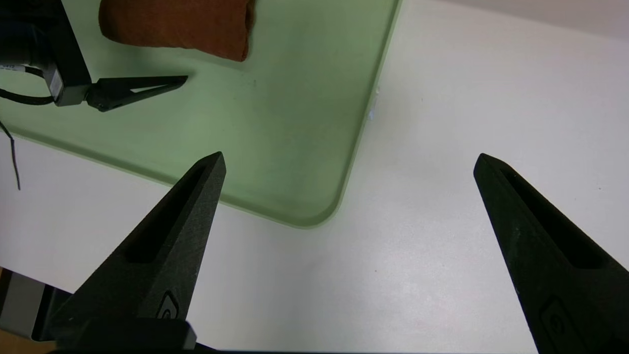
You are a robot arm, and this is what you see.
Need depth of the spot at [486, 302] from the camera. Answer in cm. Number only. 28.2
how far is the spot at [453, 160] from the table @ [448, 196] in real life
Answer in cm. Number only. 3.2
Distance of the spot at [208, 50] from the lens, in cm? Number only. 29.9
